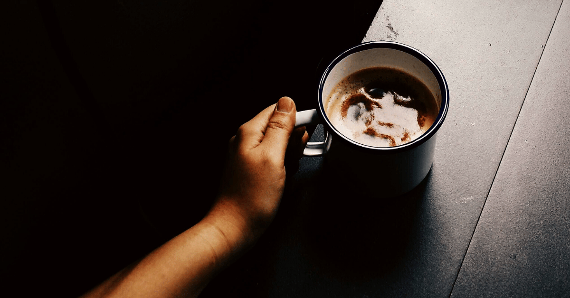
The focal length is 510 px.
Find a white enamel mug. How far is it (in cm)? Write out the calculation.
Position in the image: (370, 158)
Edge pixels: (370, 195), (386, 41)
Size in the image = √((386 - 370)² + (195 - 41)²) = 155 px
Actual size ≈ 10.3 cm
Distance from the camera = focal length · actual size / size in the image = 510 · 10.3 / 155 = 33.9 cm
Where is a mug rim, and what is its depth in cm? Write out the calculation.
Position in the image: (404, 50)
Edge pixels: (317, 98), (448, 94)
Size in the image = √((448 - 317)² + (98 - 94)²) = 131 px
Actual size ≈ 8.2 cm
Distance from the camera = focal length · actual size / size in the image = 510 · 8.2 / 131 = 31.9 cm
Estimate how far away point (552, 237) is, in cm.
38.0
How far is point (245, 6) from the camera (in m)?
0.457
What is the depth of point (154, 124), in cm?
44.4
